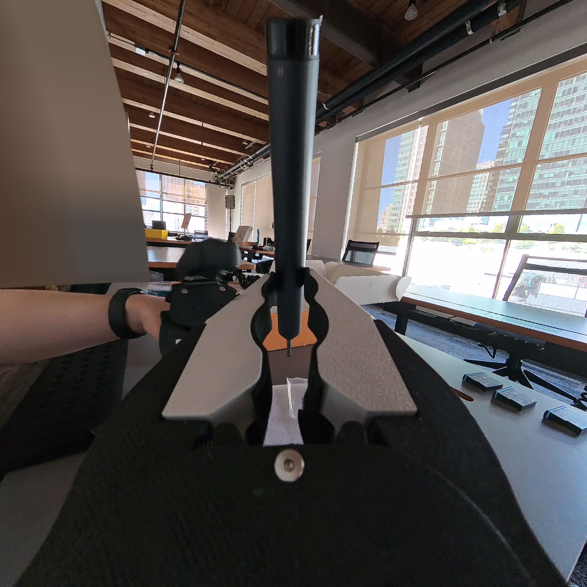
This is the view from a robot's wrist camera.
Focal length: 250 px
> In this image, is point (228, 101) over 2000 millimetres away from the camera? (yes/no)
yes
> What distance is point (346, 23) from the camera at? I need it in millimeters.
The z-distance from the camera to point (346, 23) is 2593 millimetres.
> Give me the depth of point (294, 205). I need it in millimeters.
From where the picture was taken, point (294, 205) is about 100 millimetres away.
